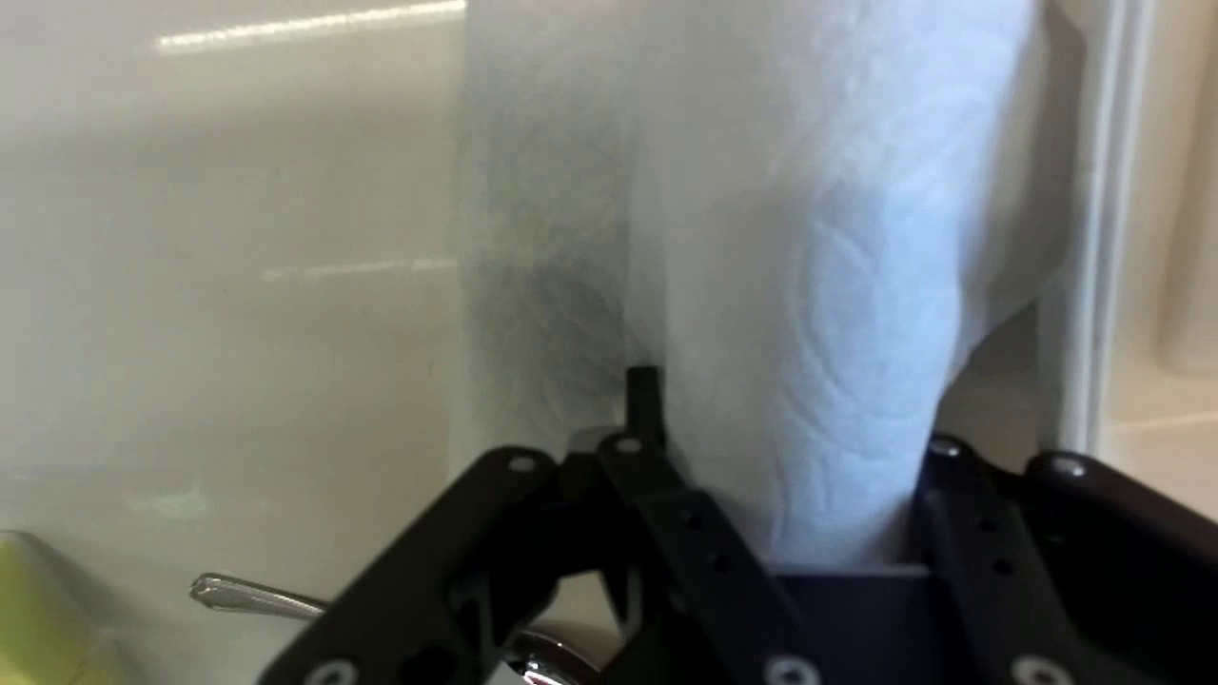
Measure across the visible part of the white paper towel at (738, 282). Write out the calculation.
True size ~ 13.5 cm
Opposite edges: (462, 282), (1038, 282)
Apparent size = 1038 - 462 = 576 px
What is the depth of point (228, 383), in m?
0.21
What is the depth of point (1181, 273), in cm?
15.7
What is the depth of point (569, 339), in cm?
17.7
